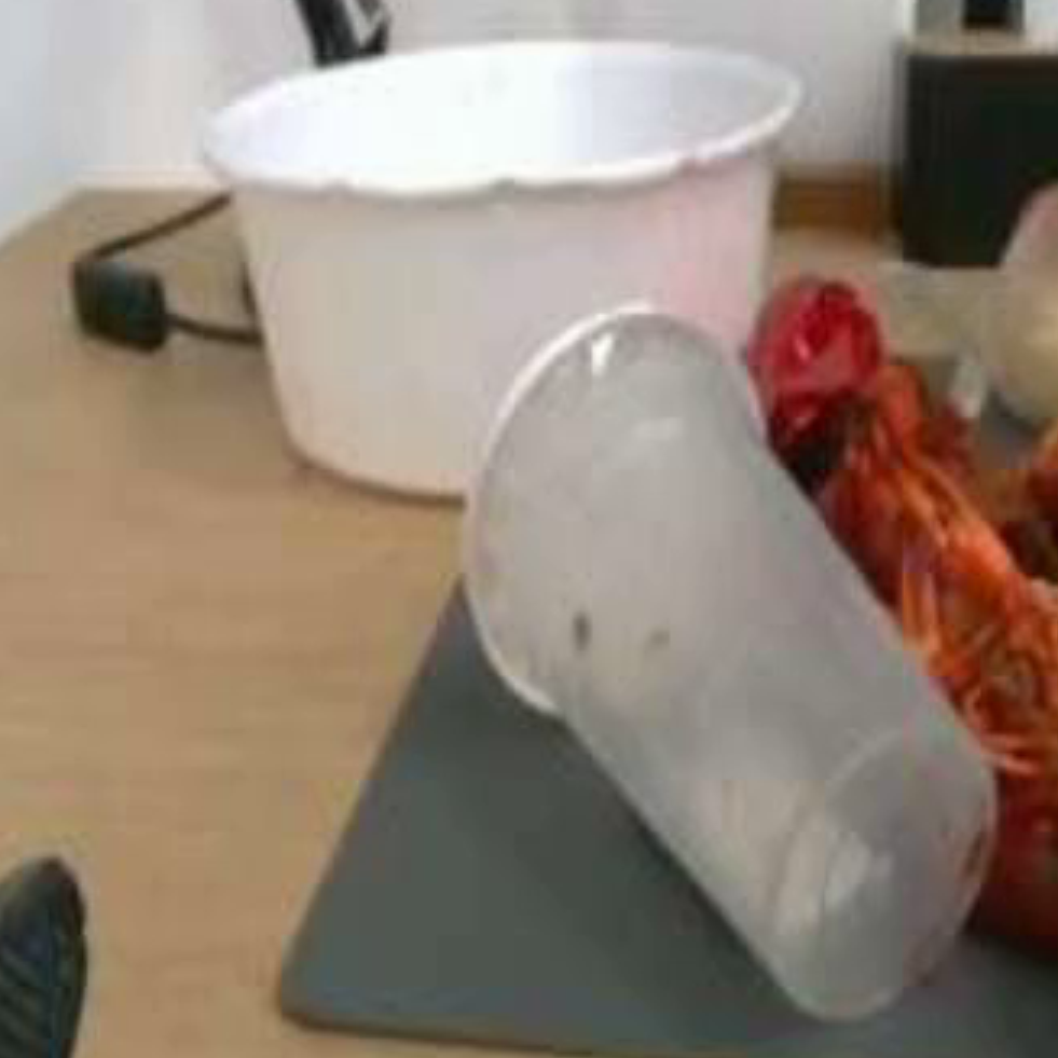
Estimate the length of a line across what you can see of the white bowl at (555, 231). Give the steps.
True span: about 18.2 cm
Edges: (260, 319), (769, 168)
Span in the image = sqrt((769 - 260)^2 + (319 - 168)^2) = 531 px
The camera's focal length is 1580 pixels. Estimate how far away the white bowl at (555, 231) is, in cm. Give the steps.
Depth = focal length * true span / span in the image = 1580 * 18.2 / 531 = 54.2 cm
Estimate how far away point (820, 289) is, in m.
0.543
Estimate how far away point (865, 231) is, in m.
0.825
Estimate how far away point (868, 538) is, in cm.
46.6
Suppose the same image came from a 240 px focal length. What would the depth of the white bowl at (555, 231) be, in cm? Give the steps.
Depth = focal length * true span / span in the image = 240 * 18.2 / 531 = 8.2 cm
